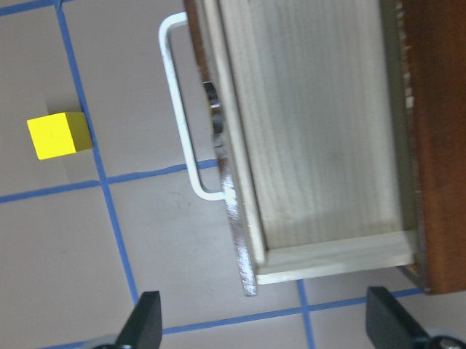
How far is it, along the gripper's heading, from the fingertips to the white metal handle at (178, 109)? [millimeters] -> Along the gripper's pointing direction, the white metal handle at (178, 109) lies ahead of the fingertips by 294 millimeters.
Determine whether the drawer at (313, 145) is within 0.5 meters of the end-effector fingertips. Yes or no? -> yes
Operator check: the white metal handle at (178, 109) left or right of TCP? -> Relative to my fingers, the white metal handle at (178, 109) is on my left.
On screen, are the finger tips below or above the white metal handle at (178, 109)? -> In the photo, the finger tips are below the white metal handle at (178, 109).
